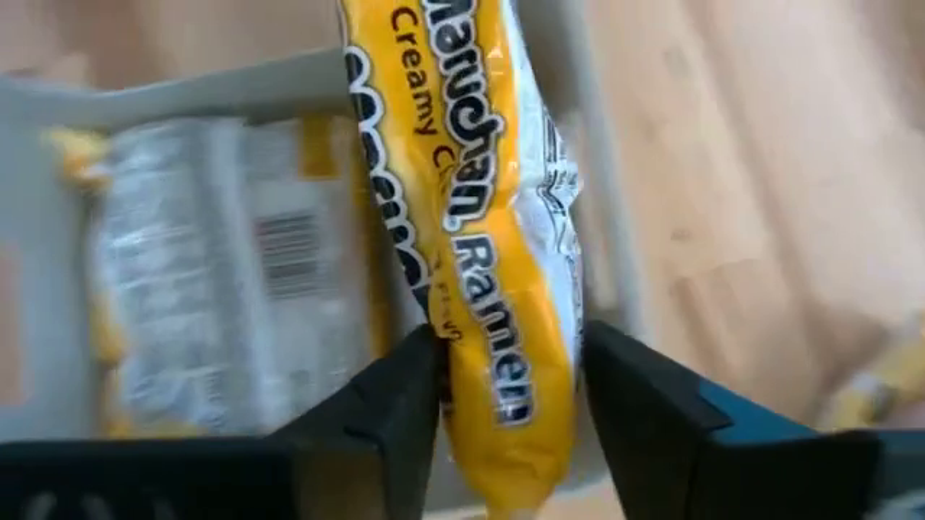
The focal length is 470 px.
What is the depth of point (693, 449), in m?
0.06
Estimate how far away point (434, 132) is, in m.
0.10
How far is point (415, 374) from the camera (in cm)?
7.7
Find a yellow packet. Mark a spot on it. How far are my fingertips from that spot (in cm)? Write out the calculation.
Where the fingertips would meet: at (518, 340), depth: about 10.9 cm
Yellow packet: at (473, 175), depth: about 9.3 cm
Forward = object depth - fingertip depth = 9.3 - 10.9 = -1.6 cm
Right of the fingertips: about -1.1 cm
Down from the fingertips: about -3.6 cm
Straight-line distance = sqrt(forward^2 + right^2 + down^2) = sqrt((-1.6)^2 + (-1.1)^2 + (-3.6)^2) = 4.1 cm
